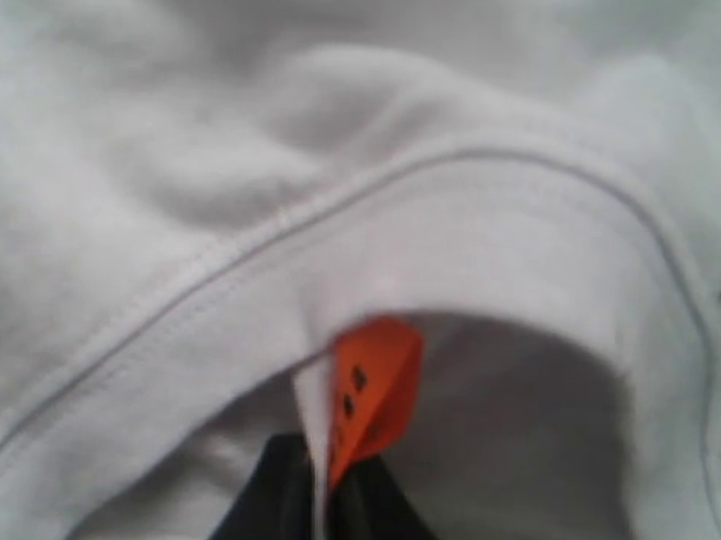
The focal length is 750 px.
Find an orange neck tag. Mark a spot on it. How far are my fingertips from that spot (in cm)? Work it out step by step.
Where the fingertips would meet: pixel (327, 490), depth ~ 12.0 cm
Orange neck tag: pixel (370, 393), depth ~ 10.4 cm
Ahead = object depth - fingertip depth = 10.4 - 12.0 = -1.6 cm
Right of the fingertips ~ 0.6 cm
Down from the fingertips ~ -1.7 cm
Total distance = sqrt(ahead**2 + right**2 + down**2) = sqrt((-1.6)**2 + 0.6**2 + (-1.7)**2) = 2.4 cm
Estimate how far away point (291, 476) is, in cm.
9.9
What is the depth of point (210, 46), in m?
0.11
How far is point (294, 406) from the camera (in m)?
0.12
